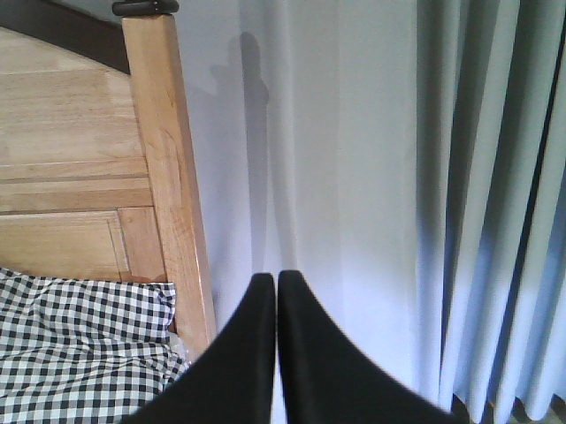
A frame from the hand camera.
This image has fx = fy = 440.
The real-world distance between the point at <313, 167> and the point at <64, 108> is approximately 406 mm.
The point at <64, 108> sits 663 mm from the camera.
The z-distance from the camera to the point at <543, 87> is 797 mm.
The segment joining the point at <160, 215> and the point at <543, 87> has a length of 709 mm.
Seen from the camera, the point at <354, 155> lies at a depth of 789 mm.
